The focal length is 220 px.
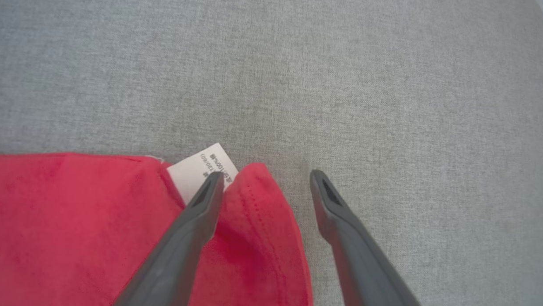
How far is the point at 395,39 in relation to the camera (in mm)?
158

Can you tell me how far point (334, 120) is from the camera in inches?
5.38

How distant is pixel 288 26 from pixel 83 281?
183mm

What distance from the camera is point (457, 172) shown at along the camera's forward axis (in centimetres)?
14.6

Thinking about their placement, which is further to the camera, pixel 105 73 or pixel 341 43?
pixel 341 43

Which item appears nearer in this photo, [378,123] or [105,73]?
[105,73]

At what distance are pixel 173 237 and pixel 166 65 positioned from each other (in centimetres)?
10.0

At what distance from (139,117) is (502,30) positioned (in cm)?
29.8

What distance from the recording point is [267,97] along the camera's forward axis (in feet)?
0.43

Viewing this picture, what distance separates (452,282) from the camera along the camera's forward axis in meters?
0.13

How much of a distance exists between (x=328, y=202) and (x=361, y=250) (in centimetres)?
2.4

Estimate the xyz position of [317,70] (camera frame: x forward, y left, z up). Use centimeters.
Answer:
(14.2, -2.9, 5.2)

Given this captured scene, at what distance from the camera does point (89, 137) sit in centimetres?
11.3

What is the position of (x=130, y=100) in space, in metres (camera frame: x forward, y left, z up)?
(0.120, 0.076, 0.028)

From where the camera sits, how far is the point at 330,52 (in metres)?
0.15

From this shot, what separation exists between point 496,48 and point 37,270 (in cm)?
35.3

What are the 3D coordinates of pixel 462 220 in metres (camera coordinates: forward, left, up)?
(0.140, -0.132, -0.046)

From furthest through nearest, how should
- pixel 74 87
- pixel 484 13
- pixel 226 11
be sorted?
1. pixel 484 13
2. pixel 226 11
3. pixel 74 87

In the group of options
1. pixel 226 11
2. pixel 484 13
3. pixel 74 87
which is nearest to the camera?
pixel 74 87

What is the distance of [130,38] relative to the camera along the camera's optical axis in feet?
0.42

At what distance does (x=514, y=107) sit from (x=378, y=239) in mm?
167

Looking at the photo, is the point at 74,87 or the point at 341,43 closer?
the point at 74,87

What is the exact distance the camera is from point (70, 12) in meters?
0.13
